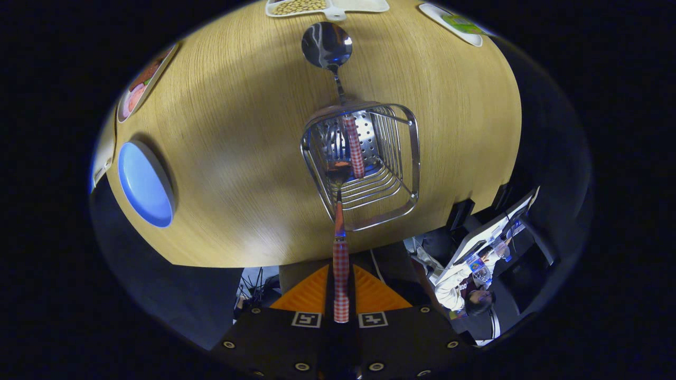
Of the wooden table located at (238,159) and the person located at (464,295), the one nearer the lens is the wooden table.
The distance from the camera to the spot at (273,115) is 16 cm.
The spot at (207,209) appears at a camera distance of 22 cm.
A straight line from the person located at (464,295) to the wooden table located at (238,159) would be 104 cm long.
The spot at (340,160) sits 19 cm from the camera.
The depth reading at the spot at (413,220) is 31 cm.
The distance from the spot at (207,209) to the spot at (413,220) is 37 cm.
